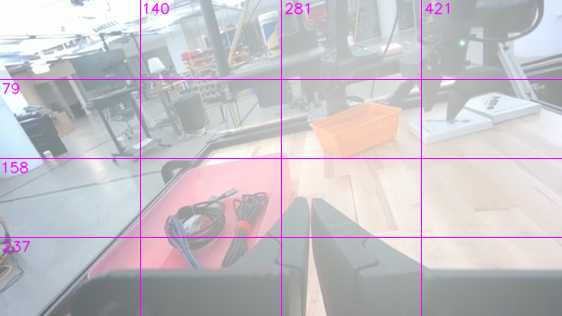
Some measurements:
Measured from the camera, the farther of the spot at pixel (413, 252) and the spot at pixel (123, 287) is the spot at pixel (413, 252).
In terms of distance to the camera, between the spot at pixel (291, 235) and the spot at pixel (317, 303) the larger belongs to the spot at pixel (317, 303).
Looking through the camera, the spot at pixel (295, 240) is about 7.0 cm away.
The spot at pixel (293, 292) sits 3.6 cm from the camera.
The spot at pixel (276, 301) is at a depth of 3.4 cm.
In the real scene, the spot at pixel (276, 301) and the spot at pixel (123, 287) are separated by 1.9 cm, point to point.
